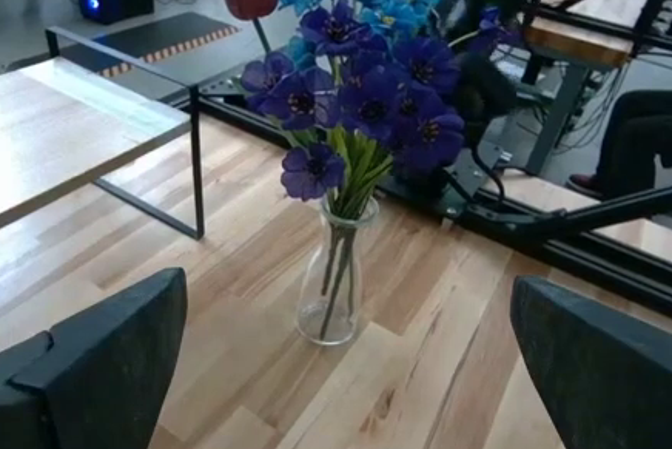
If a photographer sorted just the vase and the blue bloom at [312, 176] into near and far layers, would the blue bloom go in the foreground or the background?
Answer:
the foreground
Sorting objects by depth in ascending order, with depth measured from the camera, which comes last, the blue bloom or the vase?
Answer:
the vase
